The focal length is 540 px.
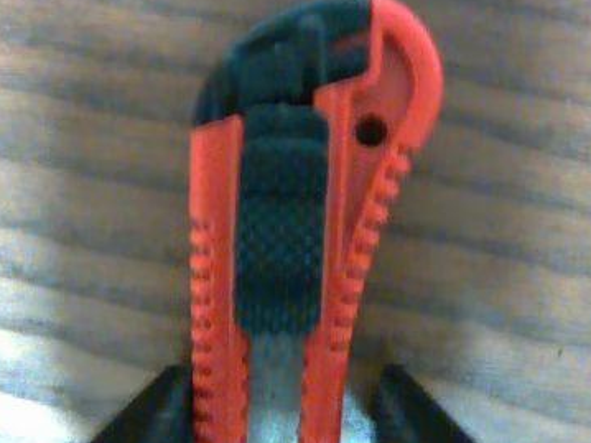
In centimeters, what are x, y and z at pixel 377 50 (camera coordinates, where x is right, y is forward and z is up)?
(1.2, 7.8, 2.5)

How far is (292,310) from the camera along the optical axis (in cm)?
8.1

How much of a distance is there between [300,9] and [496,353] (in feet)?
0.224

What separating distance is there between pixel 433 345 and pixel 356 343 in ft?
0.046

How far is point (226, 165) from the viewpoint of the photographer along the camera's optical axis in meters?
0.079

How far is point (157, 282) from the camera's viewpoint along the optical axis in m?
0.095

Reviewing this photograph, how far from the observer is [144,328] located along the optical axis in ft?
0.316

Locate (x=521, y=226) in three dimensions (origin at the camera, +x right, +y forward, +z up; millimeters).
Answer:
(39, 94, -1)

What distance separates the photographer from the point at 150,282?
0.095 m

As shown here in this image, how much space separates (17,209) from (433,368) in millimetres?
79

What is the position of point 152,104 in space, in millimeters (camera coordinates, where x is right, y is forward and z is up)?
(-24, 89, 20)

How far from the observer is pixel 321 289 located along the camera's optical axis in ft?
0.269

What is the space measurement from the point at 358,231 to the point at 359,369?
29 millimetres

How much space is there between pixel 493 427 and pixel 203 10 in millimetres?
90

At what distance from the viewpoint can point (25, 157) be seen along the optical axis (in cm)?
9.0

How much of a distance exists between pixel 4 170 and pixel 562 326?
0.102 metres

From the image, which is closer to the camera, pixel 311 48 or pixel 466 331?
pixel 311 48

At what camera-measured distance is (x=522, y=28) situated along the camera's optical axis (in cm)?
8.8

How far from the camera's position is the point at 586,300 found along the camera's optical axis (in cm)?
9.6

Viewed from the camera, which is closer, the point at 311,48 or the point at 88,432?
the point at 311,48
